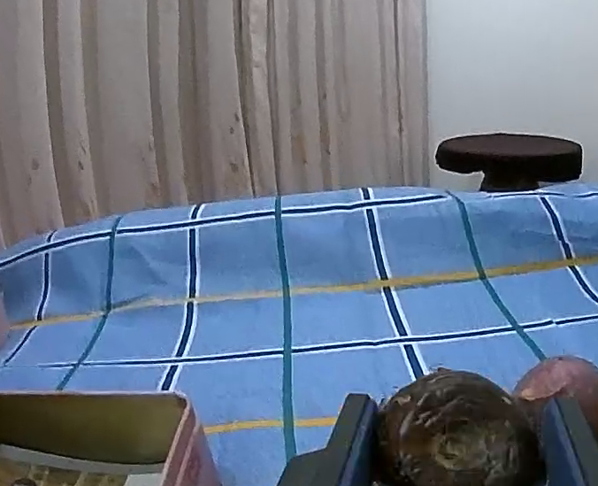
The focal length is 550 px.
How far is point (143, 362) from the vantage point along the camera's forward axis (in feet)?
1.181

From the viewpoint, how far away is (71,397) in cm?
24.9

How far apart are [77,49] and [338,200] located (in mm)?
938

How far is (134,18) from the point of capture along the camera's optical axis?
47.70 inches

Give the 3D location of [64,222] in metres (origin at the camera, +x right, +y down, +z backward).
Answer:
(-0.535, -0.049, -1.142)

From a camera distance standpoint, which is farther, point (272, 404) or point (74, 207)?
point (74, 207)

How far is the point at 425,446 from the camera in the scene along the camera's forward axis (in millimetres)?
102

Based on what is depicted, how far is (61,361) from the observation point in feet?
1.218

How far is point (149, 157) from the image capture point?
1.317 meters

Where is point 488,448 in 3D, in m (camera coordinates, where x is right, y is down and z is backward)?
(0.037, 0.042, -0.101)

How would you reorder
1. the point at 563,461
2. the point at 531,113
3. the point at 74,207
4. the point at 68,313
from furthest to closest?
the point at 531,113
the point at 74,207
the point at 68,313
the point at 563,461

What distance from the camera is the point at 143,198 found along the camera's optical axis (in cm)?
133.7

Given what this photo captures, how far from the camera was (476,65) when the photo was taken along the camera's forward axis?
246.8 cm

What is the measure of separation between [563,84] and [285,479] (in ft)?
8.624

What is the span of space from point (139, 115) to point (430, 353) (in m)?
1.140

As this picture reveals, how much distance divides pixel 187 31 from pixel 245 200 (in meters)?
1.060

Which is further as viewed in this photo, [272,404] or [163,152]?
[163,152]

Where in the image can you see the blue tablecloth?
(452, 298)
